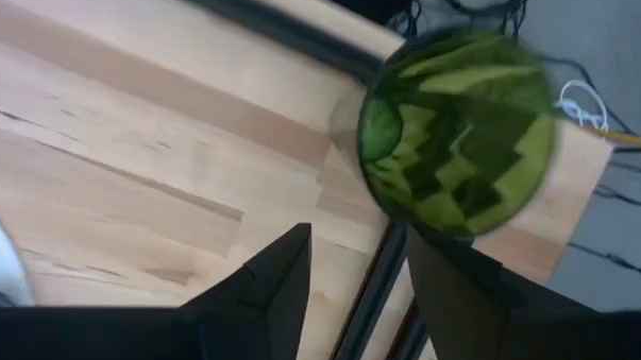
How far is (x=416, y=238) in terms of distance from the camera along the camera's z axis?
9.5 centimetres

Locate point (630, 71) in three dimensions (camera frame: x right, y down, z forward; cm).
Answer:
(93.8, -32.8, 100.8)

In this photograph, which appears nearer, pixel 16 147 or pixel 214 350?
pixel 214 350

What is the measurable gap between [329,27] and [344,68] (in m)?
0.03

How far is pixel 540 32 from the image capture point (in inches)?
37.27

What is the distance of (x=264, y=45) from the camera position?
25.9cm

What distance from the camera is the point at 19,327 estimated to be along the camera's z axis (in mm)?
34

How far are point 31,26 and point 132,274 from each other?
0.19m

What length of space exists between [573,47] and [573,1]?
0.12 meters

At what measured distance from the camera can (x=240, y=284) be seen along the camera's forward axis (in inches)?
2.53

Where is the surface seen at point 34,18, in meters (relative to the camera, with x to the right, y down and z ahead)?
(-0.196, -0.111, 0.235)

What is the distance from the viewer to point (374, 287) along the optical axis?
0.31m

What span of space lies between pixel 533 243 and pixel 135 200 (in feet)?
1.18

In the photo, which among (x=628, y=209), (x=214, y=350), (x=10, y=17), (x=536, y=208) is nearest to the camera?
(x=214, y=350)

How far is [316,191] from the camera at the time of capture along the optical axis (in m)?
0.29

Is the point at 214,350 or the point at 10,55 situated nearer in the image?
the point at 214,350

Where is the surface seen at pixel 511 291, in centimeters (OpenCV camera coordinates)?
(3.5, 2.0, 6.2)

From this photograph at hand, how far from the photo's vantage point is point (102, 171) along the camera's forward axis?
0.855 ft

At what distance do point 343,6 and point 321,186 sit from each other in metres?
0.14

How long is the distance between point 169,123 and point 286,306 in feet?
0.76

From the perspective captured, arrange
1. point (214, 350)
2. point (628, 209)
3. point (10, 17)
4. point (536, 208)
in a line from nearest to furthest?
point (214, 350) → point (10, 17) → point (536, 208) → point (628, 209)

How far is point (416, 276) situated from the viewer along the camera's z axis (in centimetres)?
9.5

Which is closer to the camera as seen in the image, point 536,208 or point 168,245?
point 168,245
